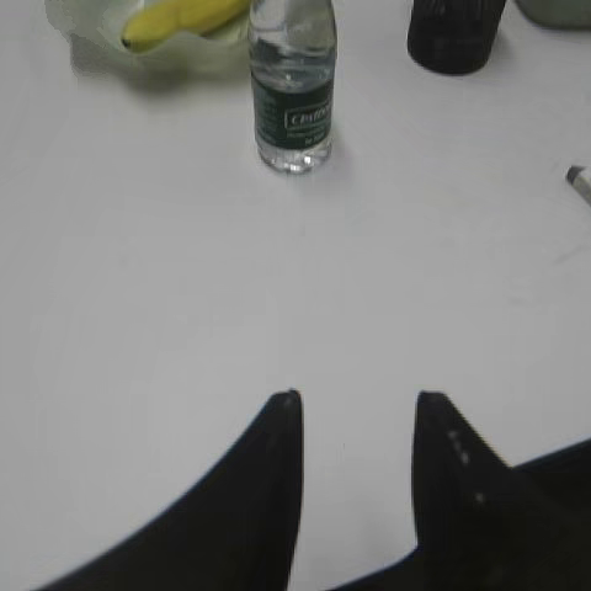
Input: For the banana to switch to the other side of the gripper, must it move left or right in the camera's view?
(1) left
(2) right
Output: (2)
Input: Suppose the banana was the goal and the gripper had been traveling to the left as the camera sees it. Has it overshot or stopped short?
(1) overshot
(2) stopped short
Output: (2)
